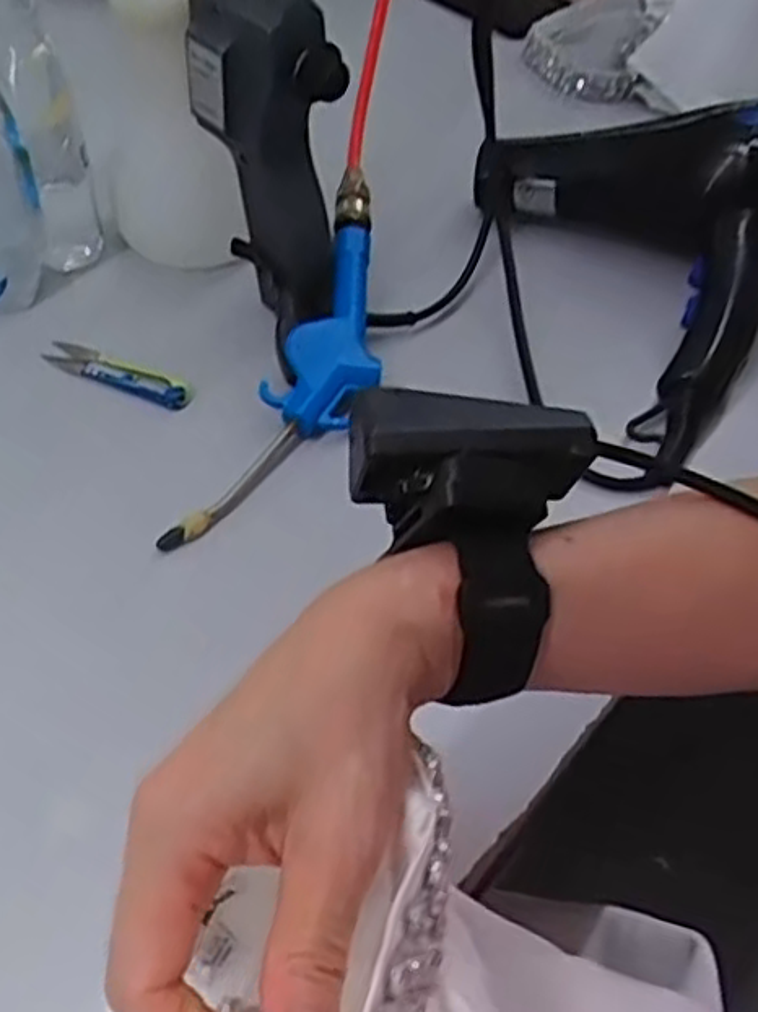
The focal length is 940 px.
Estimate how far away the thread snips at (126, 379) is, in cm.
56.3
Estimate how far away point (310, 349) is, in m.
0.51
